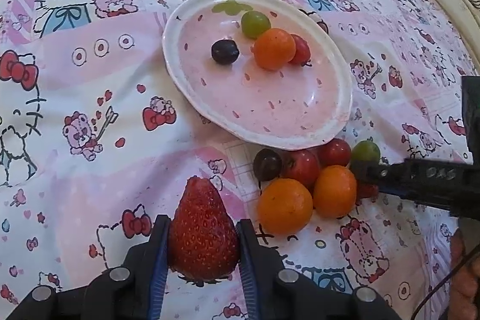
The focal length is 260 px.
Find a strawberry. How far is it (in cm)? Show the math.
Pixel: (202, 240)
Edges: (170, 228), (234, 228)
Size in the image = 234 − 170 = 64 px
Real size ≈ 2.6 cm
Distance = focal length × real size / size in the image = 260 × 2.6 / 64 = 10.6 cm
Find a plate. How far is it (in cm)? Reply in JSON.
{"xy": [292, 107], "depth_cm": 24.5}
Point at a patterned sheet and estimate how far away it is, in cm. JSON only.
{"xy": [48, 134], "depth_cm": 18.5}
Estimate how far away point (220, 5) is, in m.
0.254
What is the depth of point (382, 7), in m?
0.321
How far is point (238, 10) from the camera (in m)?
0.262
